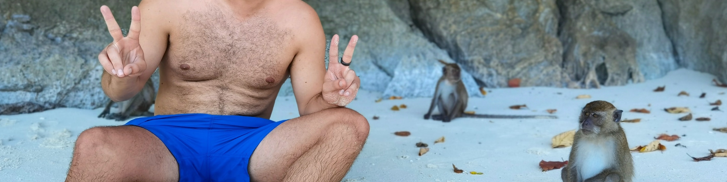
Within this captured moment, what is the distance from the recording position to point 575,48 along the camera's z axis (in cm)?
675

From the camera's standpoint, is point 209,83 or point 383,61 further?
point 383,61

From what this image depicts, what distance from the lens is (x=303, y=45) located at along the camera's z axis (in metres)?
2.49

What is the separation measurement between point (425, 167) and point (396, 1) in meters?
4.28

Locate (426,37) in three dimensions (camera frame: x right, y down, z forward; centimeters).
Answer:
(74, -62, 695)

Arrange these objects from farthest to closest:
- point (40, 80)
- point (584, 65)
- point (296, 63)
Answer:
1. point (584, 65)
2. point (40, 80)
3. point (296, 63)

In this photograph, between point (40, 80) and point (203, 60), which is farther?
point (40, 80)

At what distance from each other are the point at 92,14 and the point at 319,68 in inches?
130

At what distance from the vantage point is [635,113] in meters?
4.42

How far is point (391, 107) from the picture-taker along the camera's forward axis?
17.6 feet

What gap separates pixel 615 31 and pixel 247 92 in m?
5.37

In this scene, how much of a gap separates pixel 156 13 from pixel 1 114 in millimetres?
2749

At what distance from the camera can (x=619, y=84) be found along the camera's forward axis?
6.46 metres

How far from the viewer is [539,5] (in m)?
6.68

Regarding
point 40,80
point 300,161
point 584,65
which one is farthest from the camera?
point 584,65

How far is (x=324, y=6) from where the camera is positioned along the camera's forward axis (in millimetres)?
6575

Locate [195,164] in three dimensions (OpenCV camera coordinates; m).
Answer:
(-0.62, 0.27, 2.18)

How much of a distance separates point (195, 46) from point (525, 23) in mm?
5067

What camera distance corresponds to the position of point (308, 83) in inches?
97.1

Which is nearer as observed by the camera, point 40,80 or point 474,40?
point 40,80

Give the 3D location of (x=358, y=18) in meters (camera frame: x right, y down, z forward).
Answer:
(-0.06, -0.81, 6.65)

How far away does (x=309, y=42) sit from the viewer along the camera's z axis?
2.50m

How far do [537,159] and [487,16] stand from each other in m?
3.93
